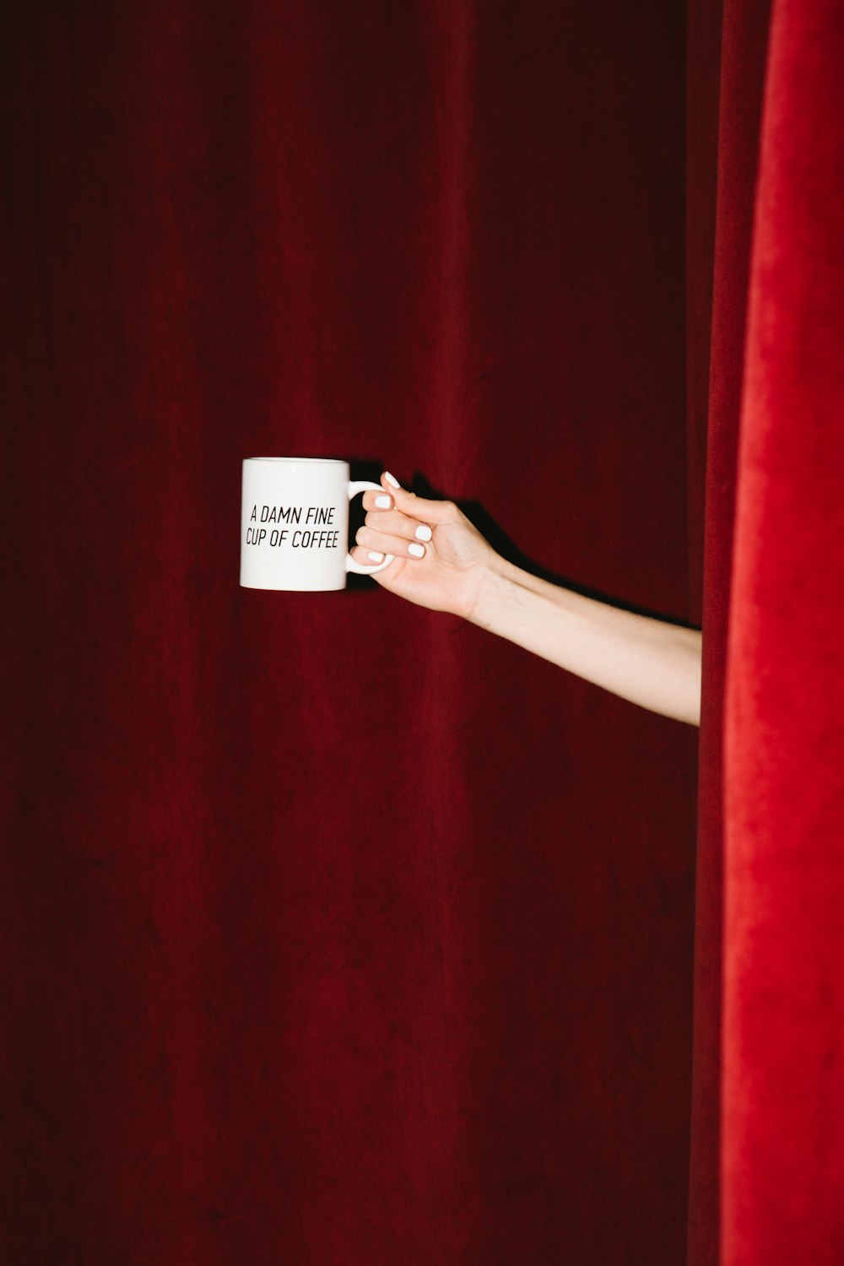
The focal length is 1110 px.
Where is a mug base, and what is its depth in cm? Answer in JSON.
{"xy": [296, 587], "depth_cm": 85.3}
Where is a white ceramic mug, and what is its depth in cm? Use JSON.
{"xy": [299, 523], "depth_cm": 84.5}
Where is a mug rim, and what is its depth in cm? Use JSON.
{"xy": [301, 460], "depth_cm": 83.3}
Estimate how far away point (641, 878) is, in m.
1.13
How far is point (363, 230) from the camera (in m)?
1.04
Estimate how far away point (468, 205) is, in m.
1.04
